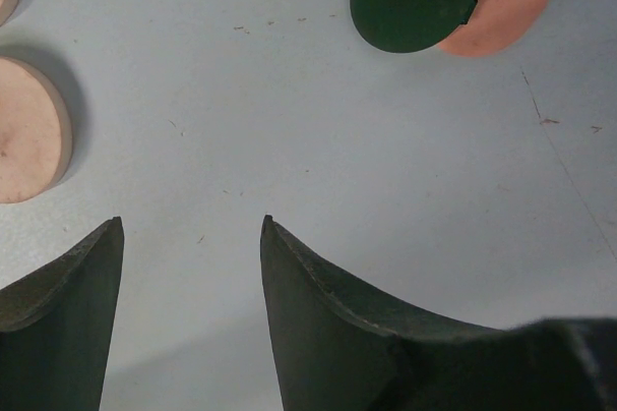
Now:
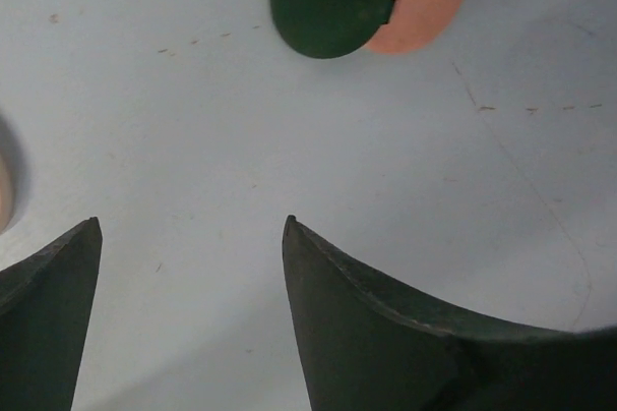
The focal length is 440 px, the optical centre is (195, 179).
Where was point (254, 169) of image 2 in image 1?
[309, 154]
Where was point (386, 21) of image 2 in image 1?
[465, 22]
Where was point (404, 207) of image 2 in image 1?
[452, 209]
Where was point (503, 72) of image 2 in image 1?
[572, 87]
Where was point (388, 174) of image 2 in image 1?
[441, 175]
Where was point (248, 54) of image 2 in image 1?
[321, 40]
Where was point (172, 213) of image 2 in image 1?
[222, 187]
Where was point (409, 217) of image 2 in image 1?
[455, 220]
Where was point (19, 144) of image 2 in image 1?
[86, 102]
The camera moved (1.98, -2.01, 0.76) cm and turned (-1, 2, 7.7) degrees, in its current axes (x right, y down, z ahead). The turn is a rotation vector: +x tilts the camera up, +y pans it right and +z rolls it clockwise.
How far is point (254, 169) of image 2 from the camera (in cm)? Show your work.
In image 1: (309, 154)
Lens distortion: small
With the camera's turn undone = (309, 154) rotated by (1, -2, -7.7) degrees = (288, 133)
Shift in y = 133 - 169 = -36 px
Pixels from centre = 133 - 179 = -46 px
Depth = (focal length × move down - pixels from centre × move ahead) / shift = (440 × (-2.01) - (-46) × 0.76) / (-36) = (-884.4 - (-34.96)) / (-36) = -849.44 / (-36) = 23.6 cm
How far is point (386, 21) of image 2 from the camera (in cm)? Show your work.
In image 1: (465, 22)
Lens distortion: small
With the camera's turn undone = (465, 22) rotated by (1, -2, -7.7) degrees = (423, -17)
Shift in y = -17 - 21 = -38 px
Pixels from centre = -17 - 179 = -196 px
Depth = (focal length × move down - pixels from centre × move ahead) / shift = (440 × (-2.01) - (-196) × 0.76) / (-38) = (-884.4 - (-148.96)) / (-38) = -735.44 / (-38) = 19.4 cm
